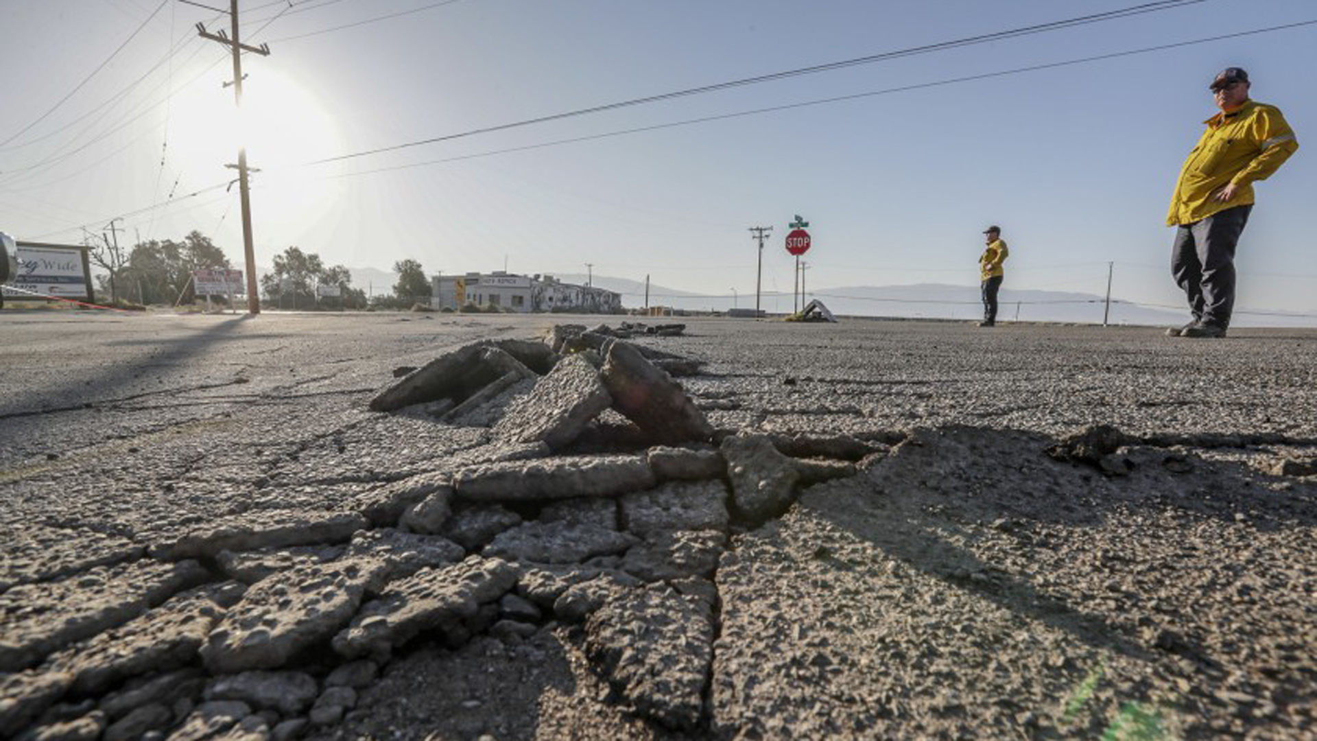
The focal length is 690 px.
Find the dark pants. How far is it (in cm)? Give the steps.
Location: (1209, 264)
Edges: (1202, 323), (1215, 214)
Apparent span = sqrt((1215 - 1202)^2 + (323 - 214)^2) = 110 px
Physical span ≈ 75.6 cm
Depth = focal length * physical span / apparent span = 690 * 75.6 / 110 = 474.2 cm
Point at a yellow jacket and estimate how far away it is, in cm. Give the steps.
Location: (1230, 160)
Edges: (1166, 221), (1279, 114)
Apparent span = sqrt((1279 - 1166)^2 + (221 - 114)^2) = 156 px
Physical span ≈ 101.1 cm
Depth = focal length * physical span / apparent span = 690 * 101.1 / 156 = 447.2 cm
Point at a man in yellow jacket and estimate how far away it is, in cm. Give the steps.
Location: (1221, 200)
Edges: (1189, 336), (1248, 73)
Apparent span = sqrt((1248 - 1189)^2 + (336 - 73)^2) = 270 px
Physical span ≈ 178.5 cm
Depth = focal length * physical span / apparent span = 690 * 178.5 / 270 = 456.2 cm
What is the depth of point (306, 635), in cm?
143.9
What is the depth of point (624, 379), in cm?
210.9
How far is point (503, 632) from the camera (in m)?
1.497
